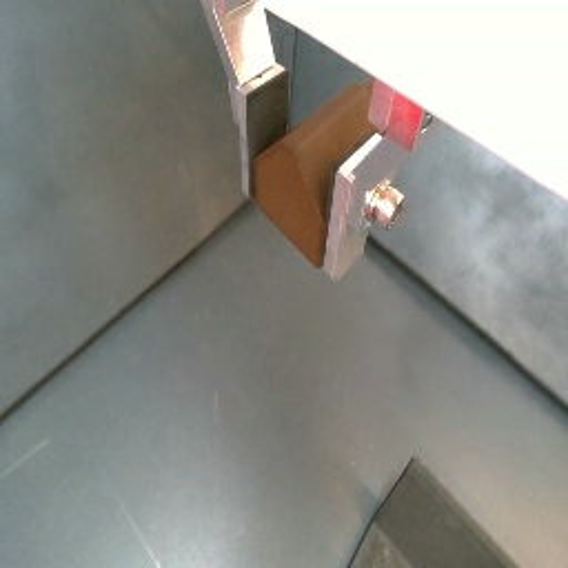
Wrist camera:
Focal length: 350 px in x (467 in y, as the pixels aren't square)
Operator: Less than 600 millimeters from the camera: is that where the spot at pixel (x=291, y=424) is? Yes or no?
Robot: Yes.
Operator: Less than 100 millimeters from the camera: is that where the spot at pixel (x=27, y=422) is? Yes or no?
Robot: No.
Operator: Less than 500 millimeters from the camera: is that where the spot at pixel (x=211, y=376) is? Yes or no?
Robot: Yes.
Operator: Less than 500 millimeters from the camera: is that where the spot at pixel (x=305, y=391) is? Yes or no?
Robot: Yes.
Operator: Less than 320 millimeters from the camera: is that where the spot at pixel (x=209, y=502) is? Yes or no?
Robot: Yes.
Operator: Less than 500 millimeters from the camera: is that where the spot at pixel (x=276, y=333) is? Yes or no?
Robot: Yes.
